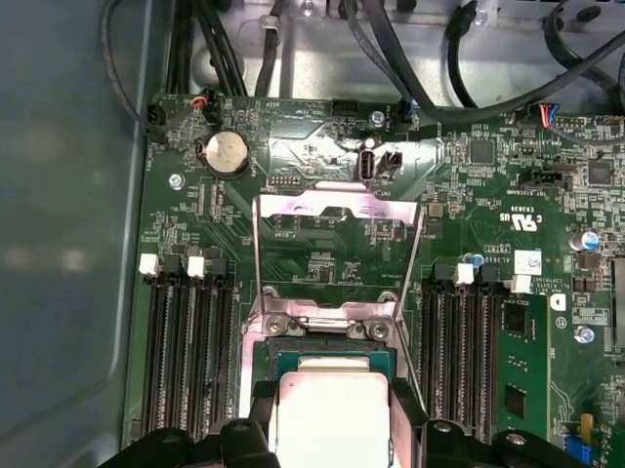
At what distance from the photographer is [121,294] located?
0.565 feet

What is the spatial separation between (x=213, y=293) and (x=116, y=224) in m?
0.052

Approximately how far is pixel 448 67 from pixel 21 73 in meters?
0.184

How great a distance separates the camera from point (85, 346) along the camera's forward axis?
0.484 feet

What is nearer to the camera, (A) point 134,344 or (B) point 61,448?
(B) point 61,448

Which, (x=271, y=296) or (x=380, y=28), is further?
(x=271, y=296)

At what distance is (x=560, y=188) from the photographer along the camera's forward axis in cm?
18.6

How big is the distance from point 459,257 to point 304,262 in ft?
0.240

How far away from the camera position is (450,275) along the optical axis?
168mm

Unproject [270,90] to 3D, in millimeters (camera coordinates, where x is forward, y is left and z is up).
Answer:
(204, 21, 78)

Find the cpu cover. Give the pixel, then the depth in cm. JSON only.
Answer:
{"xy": [337, 202], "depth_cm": 13.7}

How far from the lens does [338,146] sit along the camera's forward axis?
187mm

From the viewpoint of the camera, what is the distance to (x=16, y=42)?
10.7cm

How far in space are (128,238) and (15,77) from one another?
83 mm

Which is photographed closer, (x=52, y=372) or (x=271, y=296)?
(x=52, y=372)

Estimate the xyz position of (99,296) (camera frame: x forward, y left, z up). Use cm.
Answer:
(15.6, 8.5, -2.4)

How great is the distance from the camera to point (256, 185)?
184 mm

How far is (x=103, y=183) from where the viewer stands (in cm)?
15.5
